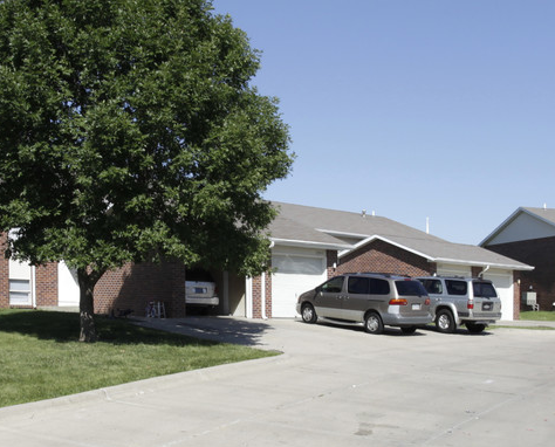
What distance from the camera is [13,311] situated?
71.1 ft

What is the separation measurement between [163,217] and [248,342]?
15.3 ft

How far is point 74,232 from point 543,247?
37572 mm

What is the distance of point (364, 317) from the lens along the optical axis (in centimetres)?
2291

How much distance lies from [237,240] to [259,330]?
5.57m

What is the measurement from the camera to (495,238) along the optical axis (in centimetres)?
5155

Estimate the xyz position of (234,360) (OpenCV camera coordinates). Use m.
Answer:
(-0.81, 2.62, 14.39)

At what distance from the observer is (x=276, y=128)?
54.0 ft

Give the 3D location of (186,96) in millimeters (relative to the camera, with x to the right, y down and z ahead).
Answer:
(-1651, -2292, 13946)

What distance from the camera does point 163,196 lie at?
14298 mm

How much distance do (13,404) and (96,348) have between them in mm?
5429

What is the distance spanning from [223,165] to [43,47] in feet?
13.3

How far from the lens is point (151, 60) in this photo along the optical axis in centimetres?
1455

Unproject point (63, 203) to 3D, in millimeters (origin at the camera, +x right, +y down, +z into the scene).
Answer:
(-4239, -420, 14897)

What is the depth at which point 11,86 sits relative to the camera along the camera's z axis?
44.7 feet

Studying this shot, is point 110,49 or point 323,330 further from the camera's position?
point 323,330

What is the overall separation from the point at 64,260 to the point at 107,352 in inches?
78.6

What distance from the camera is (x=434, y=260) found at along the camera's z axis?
3144cm

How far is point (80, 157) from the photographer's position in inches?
529

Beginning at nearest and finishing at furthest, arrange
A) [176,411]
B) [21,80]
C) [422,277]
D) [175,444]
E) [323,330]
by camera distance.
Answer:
1. [175,444]
2. [176,411]
3. [21,80]
4. [323,330]
5. [422,277]

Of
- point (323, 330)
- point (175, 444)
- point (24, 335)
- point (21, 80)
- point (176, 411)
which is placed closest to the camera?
point (175, 444)

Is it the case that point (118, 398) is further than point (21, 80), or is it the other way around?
point (21, 80)

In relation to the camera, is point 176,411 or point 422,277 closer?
point 176,411
